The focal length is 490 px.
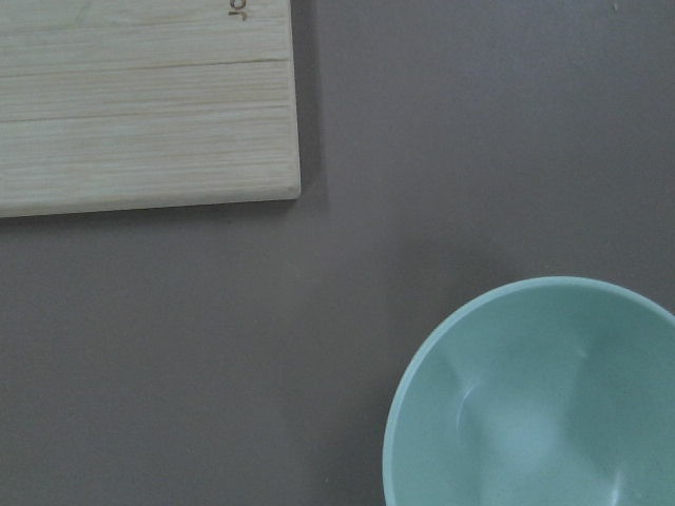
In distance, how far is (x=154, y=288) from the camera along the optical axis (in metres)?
0.234

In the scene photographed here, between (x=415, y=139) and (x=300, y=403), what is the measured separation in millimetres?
139

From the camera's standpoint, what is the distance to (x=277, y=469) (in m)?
0.225

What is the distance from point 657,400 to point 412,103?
174mm

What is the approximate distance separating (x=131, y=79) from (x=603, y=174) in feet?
0.763

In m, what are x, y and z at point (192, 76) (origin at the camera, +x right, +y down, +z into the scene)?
(-0.068, -0.084, 0.229)

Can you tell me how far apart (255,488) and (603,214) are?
0.211 m

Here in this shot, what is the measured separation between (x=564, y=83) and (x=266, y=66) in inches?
5.89

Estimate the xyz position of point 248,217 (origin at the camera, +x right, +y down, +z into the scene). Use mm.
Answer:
(-43, -19, 238)

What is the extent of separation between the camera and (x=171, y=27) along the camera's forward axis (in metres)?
0.231

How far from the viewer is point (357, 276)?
0.773ft

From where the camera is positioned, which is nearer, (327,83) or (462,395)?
(462,395)

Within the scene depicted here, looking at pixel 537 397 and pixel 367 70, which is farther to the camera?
pixel 367 70

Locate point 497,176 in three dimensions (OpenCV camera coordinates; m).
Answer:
(0.079, -0.039, 0.242)

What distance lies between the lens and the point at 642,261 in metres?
0.239

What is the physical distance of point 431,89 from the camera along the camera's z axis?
247 millimetres

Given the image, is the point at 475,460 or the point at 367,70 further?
the point at 367,70

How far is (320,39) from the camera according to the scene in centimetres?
24.9

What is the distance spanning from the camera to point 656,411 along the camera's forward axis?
210 mm

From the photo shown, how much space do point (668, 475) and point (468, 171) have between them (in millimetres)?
160

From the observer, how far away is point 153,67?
0.752ft
